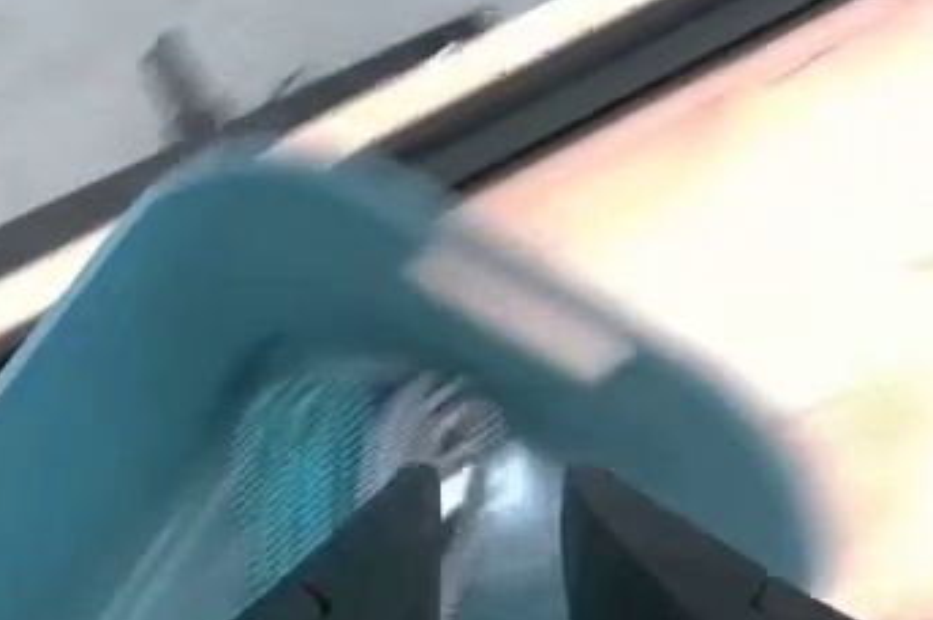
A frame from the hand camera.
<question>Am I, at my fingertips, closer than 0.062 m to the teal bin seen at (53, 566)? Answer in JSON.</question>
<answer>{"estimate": false}</answer>
